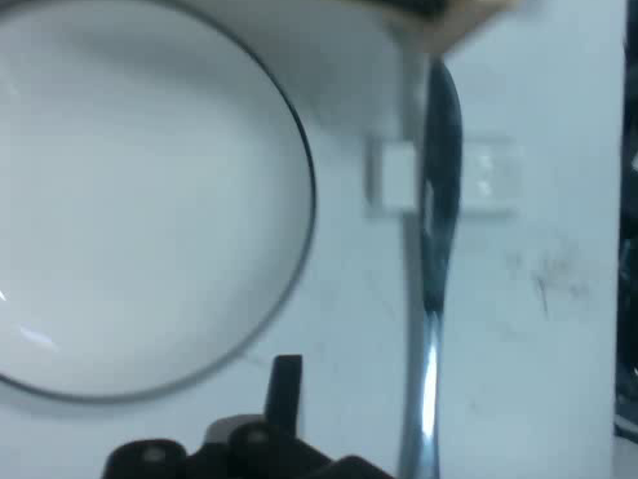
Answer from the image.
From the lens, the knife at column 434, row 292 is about 373 mm away.
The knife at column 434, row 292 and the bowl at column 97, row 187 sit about 164 mm from each other.
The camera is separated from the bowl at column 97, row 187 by 357 mm.
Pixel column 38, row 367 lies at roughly 350 mm from the camera.
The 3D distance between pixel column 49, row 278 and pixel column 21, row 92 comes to 83 mm.
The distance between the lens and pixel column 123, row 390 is 351 mm.
